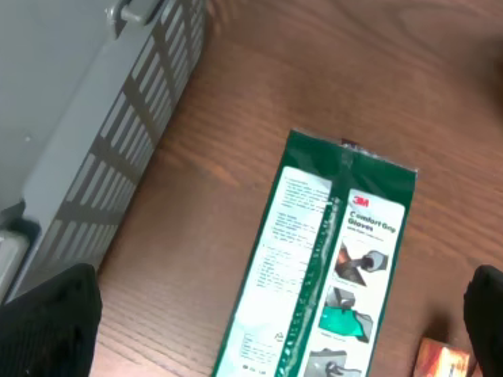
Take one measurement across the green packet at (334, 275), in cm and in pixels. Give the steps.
Real span ≈ 13.5 cm
Opposite edges: (253, 251), (388, 292)
Apparent span = √((388 - 253)² + (292 - 251)²) = 141 px
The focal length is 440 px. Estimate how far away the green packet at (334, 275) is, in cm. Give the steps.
Depth = focal length · real span / apparent span = 440 · 13.5 / 141 = 42.1 cm
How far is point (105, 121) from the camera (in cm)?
18.3
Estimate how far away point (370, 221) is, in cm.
43.6
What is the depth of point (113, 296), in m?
0.41
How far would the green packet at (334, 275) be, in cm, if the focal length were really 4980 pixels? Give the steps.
Depth = focal length · real span / apparent span = 4980 · 13.5 / 141 = 476.8 cm
